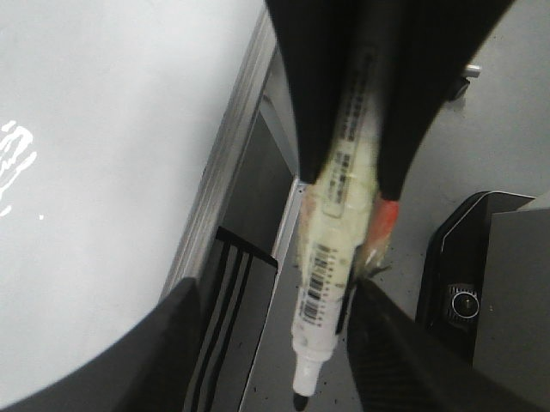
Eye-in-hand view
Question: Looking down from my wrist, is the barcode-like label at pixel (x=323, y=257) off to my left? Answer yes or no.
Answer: no

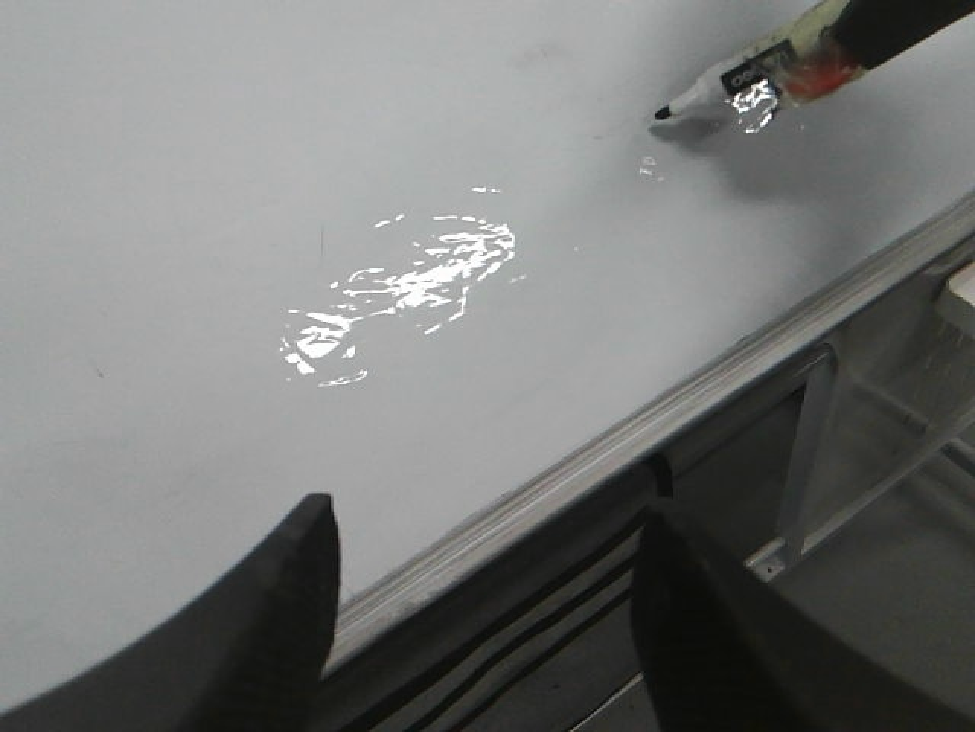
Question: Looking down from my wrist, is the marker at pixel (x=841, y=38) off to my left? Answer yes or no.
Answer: no

